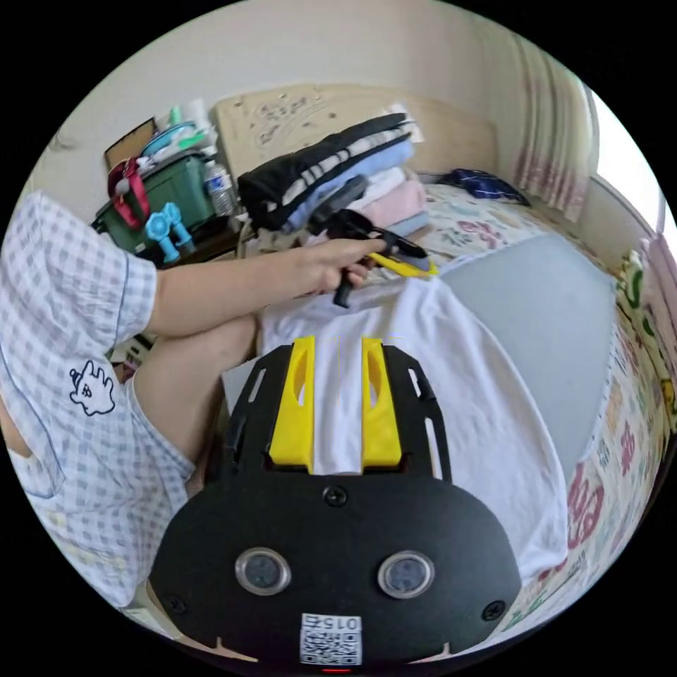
Question: camera to the point at column 386, row 448 distance pls
Use a full sentence.
Answer: In this image, the depth of the point at column 386, row 448 is roughly 62 mm.

Question: Please report the distance between the lens and the point at column 422, row 510. Use a full sentence.
Answer: Along the camera's viewing axis, the point at column 422, row 510 is 39 mm out.

Question: Compared with the point at column 278, row 505, is the point at column 267, row 440 farther from the camera?
Answer: Yes.

Question: Who is nearer to the camera, the point at column 419, row 460 or the point at column 267, row 400? Use a full sentence.
Answer: Looking at the point at column 419, row 460 and the point at column 267, row 400, the camera sits closer to the point at column 419, row 460.

Question: How far into the scene is the point at column 277, row 453, counting from the camera? Use a full sentence.
Answer: The z-distance from the camera to the point at column 277, row 453 is 60 mm.

Question: Based on this photo, what's the distance between the point at column 386, row 448 and the point at column 277, row 453? Use a full sentence.
Answer: The estimated distance from the point at column 277, row 453 to the point at column 386, row 448 is 37 mm.

